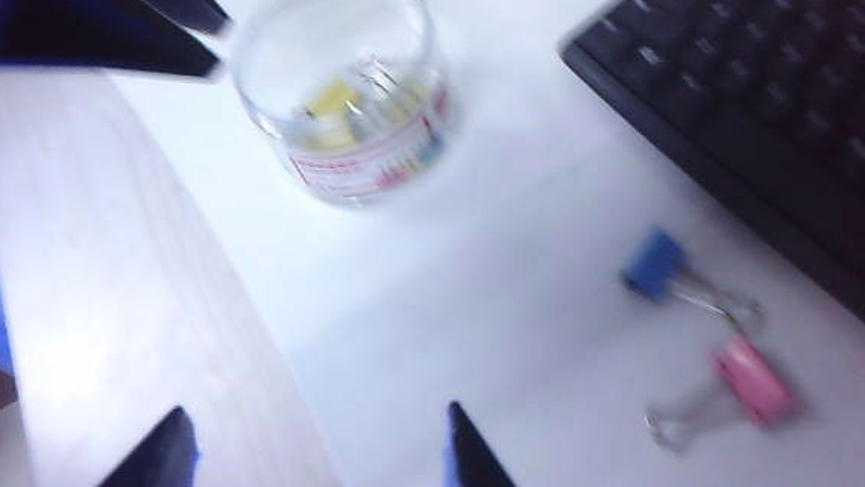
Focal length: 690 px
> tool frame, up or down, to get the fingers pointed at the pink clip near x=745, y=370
Down.
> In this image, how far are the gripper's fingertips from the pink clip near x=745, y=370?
About 21.3 centimeters.
